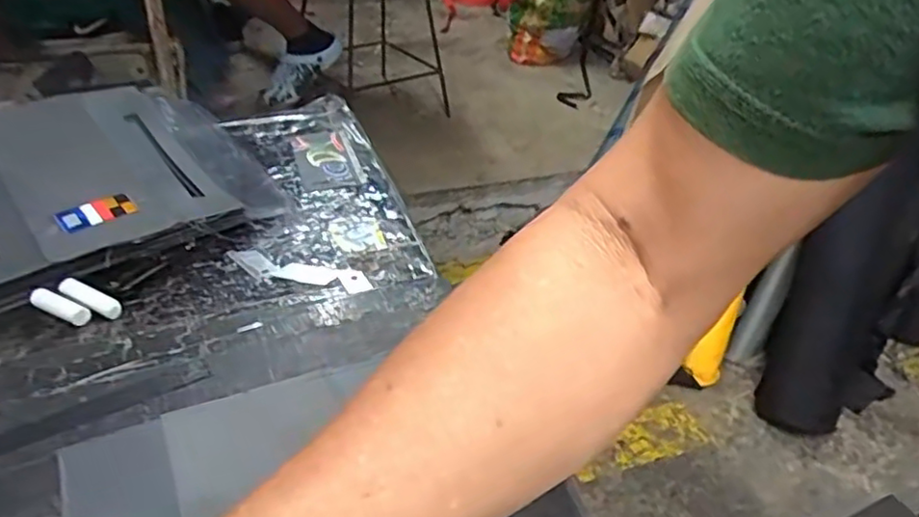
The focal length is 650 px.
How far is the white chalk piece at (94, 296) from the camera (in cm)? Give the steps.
Edges: (60, 282), (121, 314)
Actual size ≈ 4.4 cm
Apparent size = sqrt((121 - 60)^2 + (314 - 282)^2) = 69 px
Distance from the camera = focal length * actual size / apparent size = 650 * 4.4 / 69 = 41.4 cm
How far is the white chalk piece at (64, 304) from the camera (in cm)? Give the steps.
Edges: (30, 293), (89, 321)
Actual size ≈ 4.1 cm
Apparent size = sqrt((89 - 30)^2 + (321 - 293)^2) = 65 px
Distance from the camera = focal length * actual size / apparent size = 650 * 4.1 / 65 = 41.0 cm
